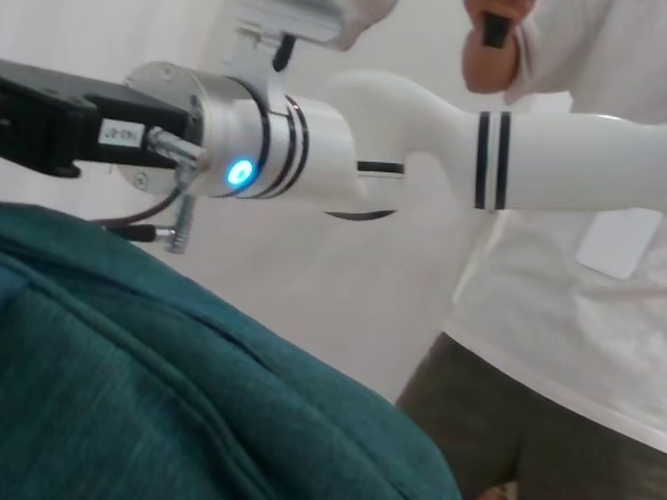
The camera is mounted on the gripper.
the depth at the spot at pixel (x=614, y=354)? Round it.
About 89 centimetres.

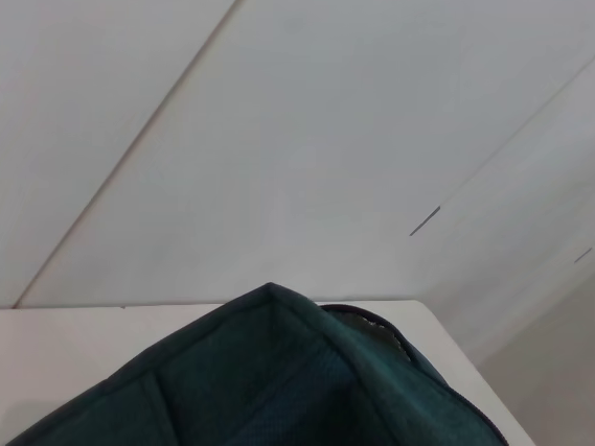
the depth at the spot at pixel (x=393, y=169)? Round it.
About 51 centimetres.

